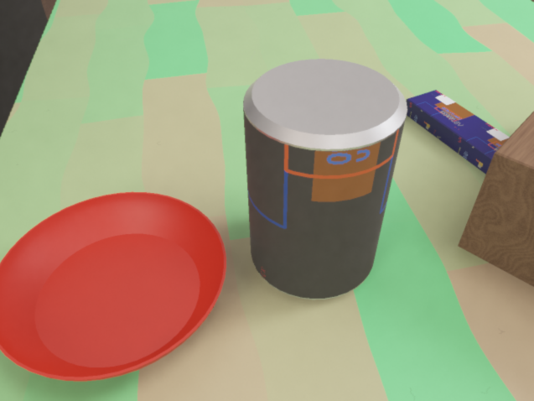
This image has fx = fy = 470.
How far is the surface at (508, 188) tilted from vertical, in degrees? 0 degrees
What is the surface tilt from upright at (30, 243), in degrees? 28 degrees
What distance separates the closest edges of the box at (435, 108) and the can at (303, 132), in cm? 11 centimetres
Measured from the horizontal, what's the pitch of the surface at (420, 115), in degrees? 89 degrees
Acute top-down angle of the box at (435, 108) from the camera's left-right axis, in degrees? 63 degrees
